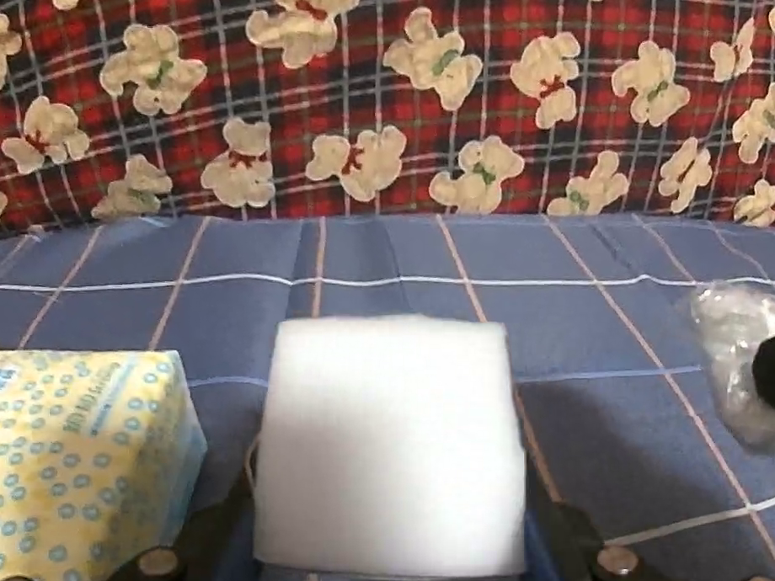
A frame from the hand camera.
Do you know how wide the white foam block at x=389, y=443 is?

5.5 centimeters

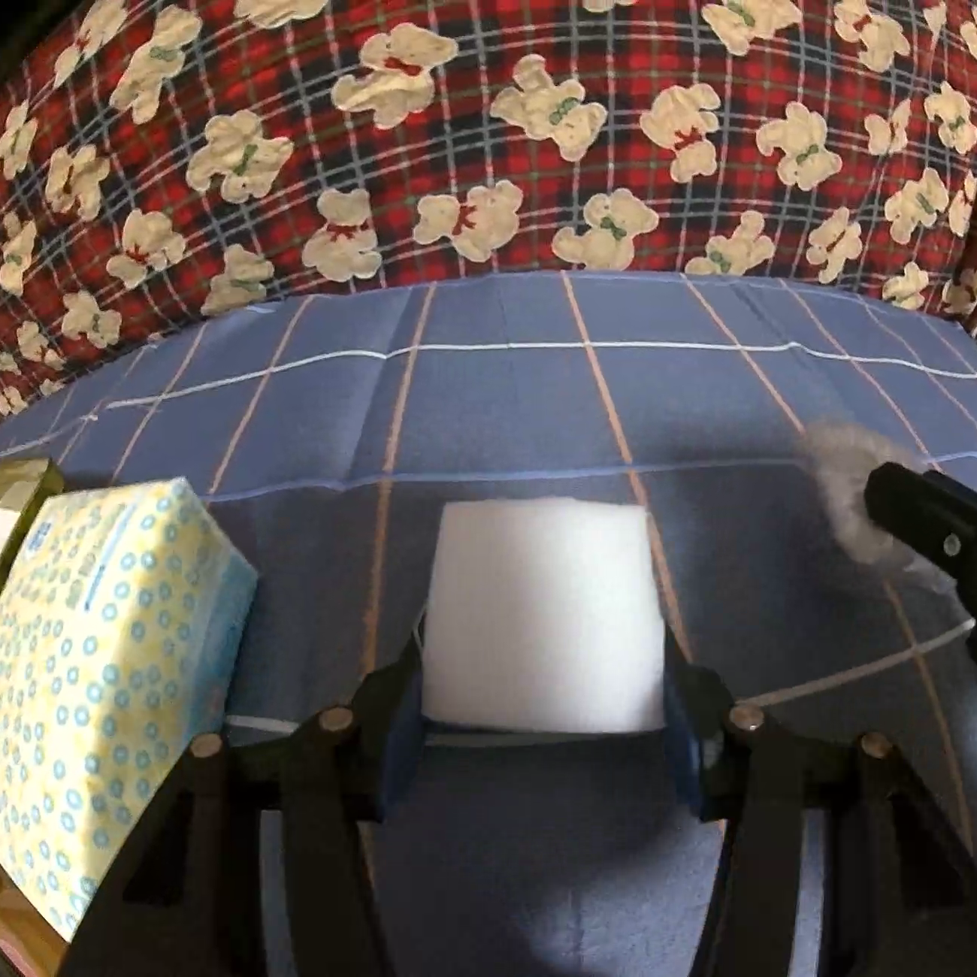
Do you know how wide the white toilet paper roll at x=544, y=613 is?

5.4 centimeters

